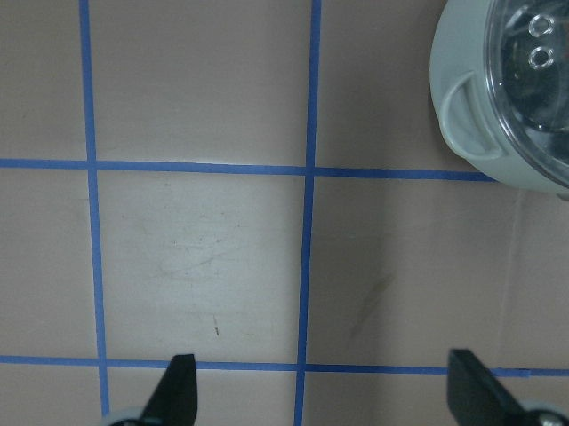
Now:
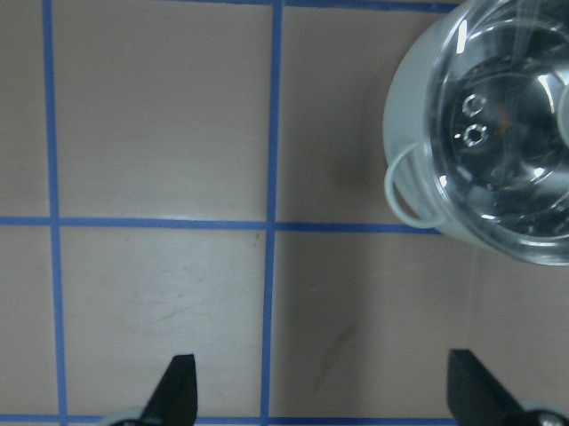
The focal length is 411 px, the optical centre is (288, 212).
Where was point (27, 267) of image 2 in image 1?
[65, 211]
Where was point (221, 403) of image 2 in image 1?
[258, 349]
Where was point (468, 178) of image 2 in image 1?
[519, 120]
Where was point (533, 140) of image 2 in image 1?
out of view
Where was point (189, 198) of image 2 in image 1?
[228, 141]
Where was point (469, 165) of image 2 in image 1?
[521, 106]
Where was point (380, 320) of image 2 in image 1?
[419, 269]
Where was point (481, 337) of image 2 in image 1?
[521, 287]
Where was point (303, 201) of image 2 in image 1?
[344, 145]
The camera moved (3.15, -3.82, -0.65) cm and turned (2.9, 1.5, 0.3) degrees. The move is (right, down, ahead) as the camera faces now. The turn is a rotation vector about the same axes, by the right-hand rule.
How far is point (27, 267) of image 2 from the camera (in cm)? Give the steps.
Same point in image 1: (65, 211)
Lens distortion: small
Without the rotation = (65, 211) rotated by (-2.9, -1.5, -0.3) degrees = (51, 233)
Shift in y = 233 - 267 = -34 px
Pixels from centre = 233 - 212 = 21 px
Depth = (focal length · move down - pixels from centre · move ahead) / shift = (411 · (-3.82) - 21 · (-0.65)) / (-34) = (-1570.02 - (-13.65)) / (-34) = -1556.37 / (-34) = 45.8 cm
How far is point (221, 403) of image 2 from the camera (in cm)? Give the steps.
Same point in image 1: (258, 349)
Lens distortion: small
Without the rotation = (258, 349) rotated by (-2.9, -1.5, -0.3) degrees = (247, 373)
Shift in y = 373 - 403 = -30 px
Pixels from centre = 373 - 212 = 161 px
Depth = (focal length · move down - pixels from centre · move ahead) / shift = (411 · (-3.82) - 161 · (-0.65)) / (-30) = (-1570.02 - (-104.65)) / (-30) = -1465.37 / (-30) = 48.8 cm
